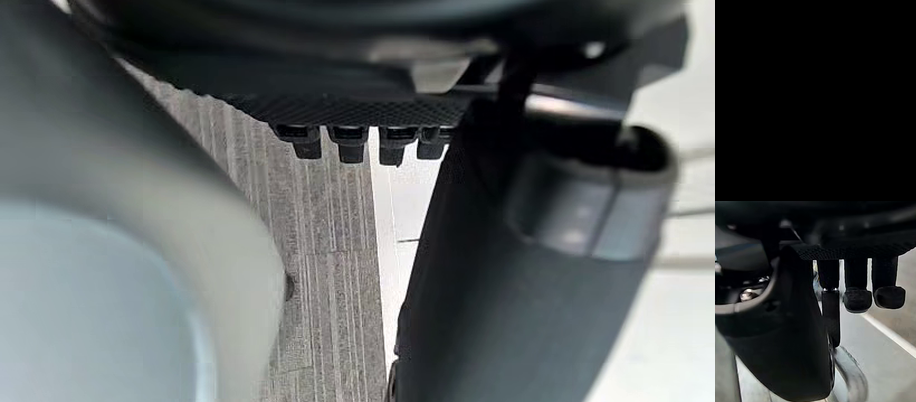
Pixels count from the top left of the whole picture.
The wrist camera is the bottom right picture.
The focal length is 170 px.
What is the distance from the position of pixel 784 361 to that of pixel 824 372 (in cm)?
2.3

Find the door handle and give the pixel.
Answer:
(852,381)

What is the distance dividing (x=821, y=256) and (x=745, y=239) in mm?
31

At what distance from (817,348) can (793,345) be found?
1.3 cm

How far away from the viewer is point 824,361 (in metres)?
0.079

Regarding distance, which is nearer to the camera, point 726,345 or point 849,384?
point 849,384

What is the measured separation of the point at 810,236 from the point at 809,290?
21 mm

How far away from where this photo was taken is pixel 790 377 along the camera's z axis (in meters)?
0.069

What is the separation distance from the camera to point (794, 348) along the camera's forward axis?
6.3 cm

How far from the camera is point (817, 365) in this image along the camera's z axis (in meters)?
0.074

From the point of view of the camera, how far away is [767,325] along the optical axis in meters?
0.055

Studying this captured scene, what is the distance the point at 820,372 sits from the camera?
3.00 inches

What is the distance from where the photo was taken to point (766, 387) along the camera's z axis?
0.072 meters

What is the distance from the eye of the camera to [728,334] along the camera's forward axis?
0.056 meters

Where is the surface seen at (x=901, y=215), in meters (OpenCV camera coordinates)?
(0.023, -0.023, 0.046)

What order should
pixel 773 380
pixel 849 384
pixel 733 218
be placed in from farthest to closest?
pixel 849 384 > pixel 773 380 > pixel 733 218

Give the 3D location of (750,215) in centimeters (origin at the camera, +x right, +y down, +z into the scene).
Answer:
(-1.6, -2.1, 4.8)
